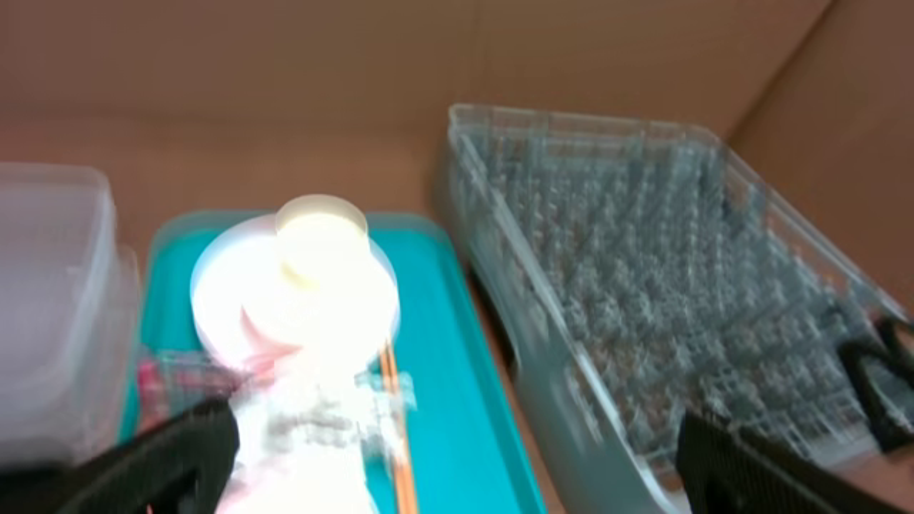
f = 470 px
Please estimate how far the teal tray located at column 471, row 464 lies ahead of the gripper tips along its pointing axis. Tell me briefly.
8.0 inches in the pointing direction.
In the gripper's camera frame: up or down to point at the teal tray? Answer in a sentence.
Nudge it down.
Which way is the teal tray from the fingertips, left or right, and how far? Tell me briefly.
Should be 0.5 inches to the right.
